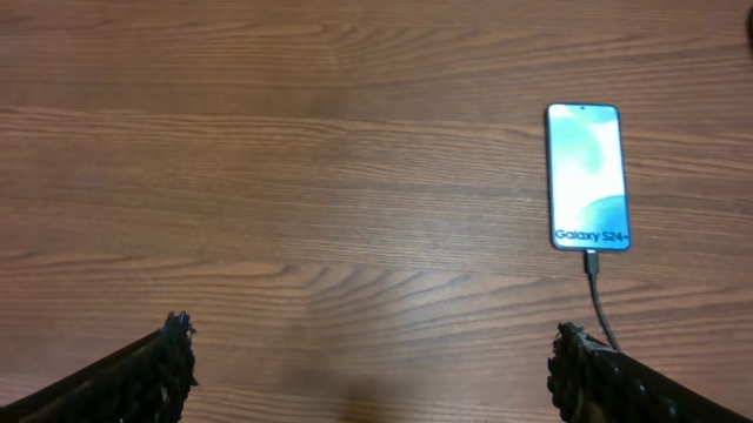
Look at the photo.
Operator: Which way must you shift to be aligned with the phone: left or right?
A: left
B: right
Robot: B
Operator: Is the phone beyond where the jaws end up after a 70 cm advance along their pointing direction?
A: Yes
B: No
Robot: B
